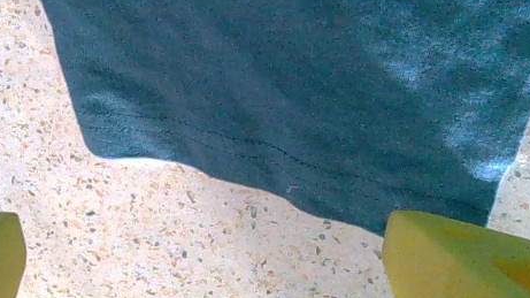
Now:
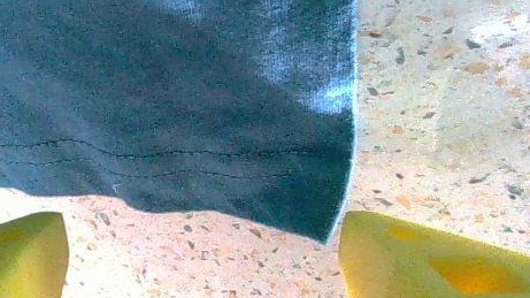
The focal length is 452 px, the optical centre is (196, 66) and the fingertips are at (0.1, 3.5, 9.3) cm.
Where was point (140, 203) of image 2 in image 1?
[308, 206]
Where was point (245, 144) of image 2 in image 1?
[409, 184]
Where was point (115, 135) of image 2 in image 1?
[310, 150]
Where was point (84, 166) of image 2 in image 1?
[265, 166]
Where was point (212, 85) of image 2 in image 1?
[403, 136]
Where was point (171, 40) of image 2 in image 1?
[386, 97]
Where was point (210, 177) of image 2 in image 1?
[370, 201]
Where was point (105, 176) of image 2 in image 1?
[280, 178]
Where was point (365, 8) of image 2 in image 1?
out of view
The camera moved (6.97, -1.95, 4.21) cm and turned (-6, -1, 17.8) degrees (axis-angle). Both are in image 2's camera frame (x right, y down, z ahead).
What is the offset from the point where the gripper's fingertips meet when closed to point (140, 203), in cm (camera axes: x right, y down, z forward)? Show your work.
Match in image 1: (308, 206)
Lens distortion: small
Corrected for the turn = (308, 206) rotated by (6, 1, -17.8) degrees = (343, 116)
Parallax in x = 343 - 140 = 203 px
Pixels from centre = 343 - 196 = 147 px
Depth = (focal length × move right - pixels from centre × move ahead) / parallax = (452 × 6.97 - 147 × 4.21) / 203 = (3150.44 - 618.87) / 203 = 2531.57 / 203 = 12.5 cm
Right of the camera = (x - centre x) × depth / focal length = (140 - 196) × 12.5 / 452 = -1.5 cm
Down from the camera = (y - centre y) × depth / focal length = (203 - 66) × 12.5 / 452 = 3.8 cm
Offset = (right, down, depth) - fingertips = (-1.5, 3.8, 12.5) - (0.1, 3.5, 9.3) = (-1.6, 0.3, 3.2) cm
Would the fingertips close on that exact spot? no
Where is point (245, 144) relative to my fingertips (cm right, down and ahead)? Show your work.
Match in image 1: (409, 184)
Lens distortion: small
Corrected for the turn = (409, 184) rotated by (6, 1, -17.8) degrees = (434, 65)
Parallax in x = 434 - 245 = 189 px
Pixels from centre = 434 - 196 = 238 px
Depth = (focal length × move right - pixels from centre × move ahead) / parallax = (452 × 6.97 - 238 × 4.21) / 189 = (3150.44 - 1001.98) / 189 = 2148.46 / 189 = 11.4 cm
Right of the camera = (x - centre x) × depth / focal length = (245 - 196) × 11.4 / 452 = 1.2 cm
Down from the camera = (y - centre y) × depth / focal length = (144 - 66) × 11.4 / 452 = 2.0 cm
Offset = (right, down, depth) - fingertips = (1.2, 2.0, 11.4) - (0.1, 3.5, 9.3) = (1.1, -1.5, 2.1) cm
Would the fingertips close on that exact spot? no
